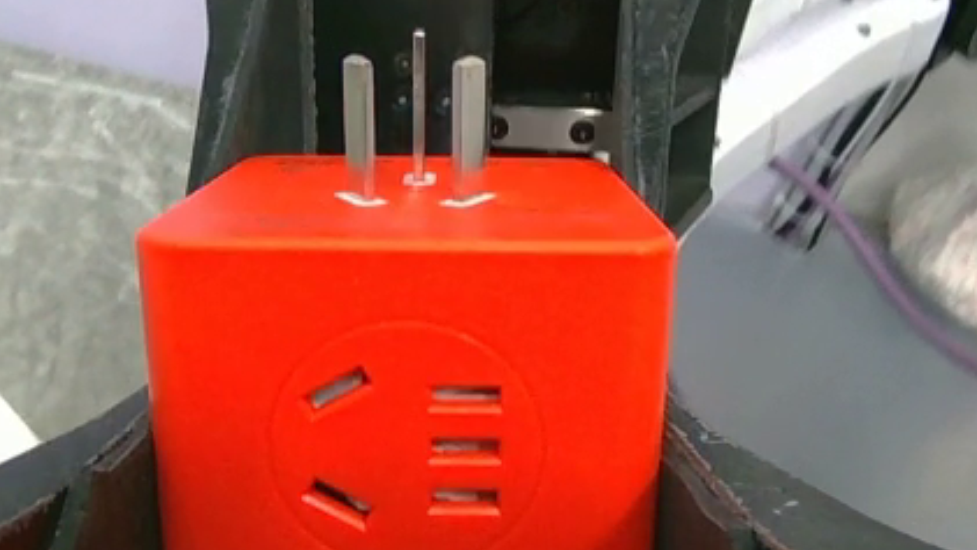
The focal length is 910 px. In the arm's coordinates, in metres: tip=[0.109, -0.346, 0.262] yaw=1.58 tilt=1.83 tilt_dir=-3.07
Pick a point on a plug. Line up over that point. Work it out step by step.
Plug: pixel (409, 351)
Going straight down, the gripper lands at: (425, 378)
Offset right in the picture ≈ -0.008 m
Offset up in the picture ≈ -0.038 m (measured parallel to the ground, though from here the point appears above the landing spot)
Picture right, in the arm's axes = (cos(yaw), sin(yaw)) = (cos(1.58), sin(1.58)) = (-0.009, 1.000)
Picture up, in the arm's axes = (-sin(yaw), cos(yaw)) = (-1.000, -0.009)
Move = offset right × picture right + offset up × picture up = -0.008 × (-0.009, 1.000) + (-0.038) × (-1.000, -0.009) = (0.038, -0.008) m
New position = tip + move = (0.109, -0.346) + (0.038, -0.008) = (0.147, -0.354) m
Distance to move = √(0.038² + (-0.008)²) = 0.039 m
Lined up to begin with (within 0.02 m)? 0.039 ≥ 0.02, so no
